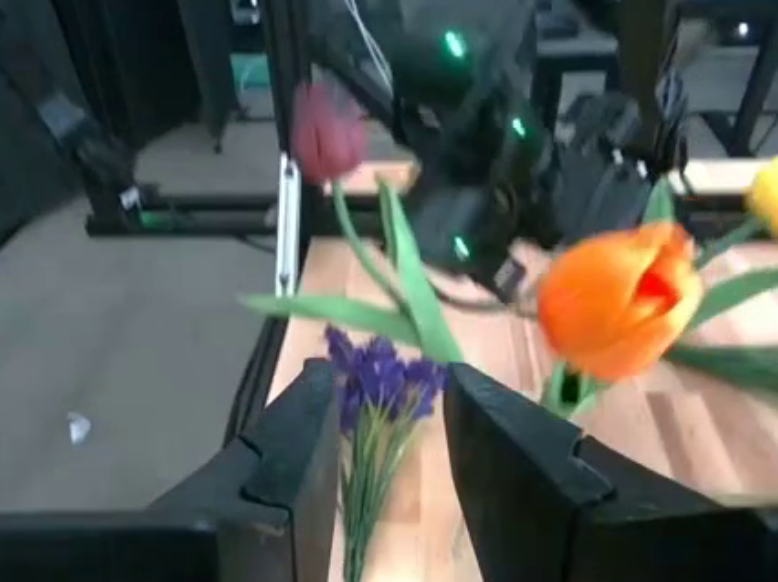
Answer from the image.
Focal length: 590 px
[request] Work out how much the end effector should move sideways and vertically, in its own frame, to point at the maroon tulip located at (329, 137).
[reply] Left by 17 millimeters and up by 23 millimeters.
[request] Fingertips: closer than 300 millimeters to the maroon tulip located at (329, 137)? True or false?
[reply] True.
